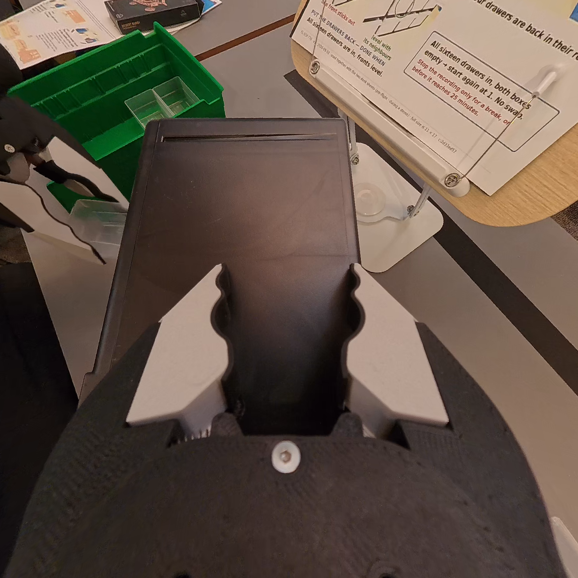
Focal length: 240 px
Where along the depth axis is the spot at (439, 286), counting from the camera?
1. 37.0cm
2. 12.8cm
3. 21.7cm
1
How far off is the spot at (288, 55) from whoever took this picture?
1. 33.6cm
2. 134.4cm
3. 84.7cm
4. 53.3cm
4
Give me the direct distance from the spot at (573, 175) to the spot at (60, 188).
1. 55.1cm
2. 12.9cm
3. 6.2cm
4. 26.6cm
1
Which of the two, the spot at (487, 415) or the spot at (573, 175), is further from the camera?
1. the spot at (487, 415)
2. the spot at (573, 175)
2
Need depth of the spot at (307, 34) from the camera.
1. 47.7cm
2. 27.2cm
2
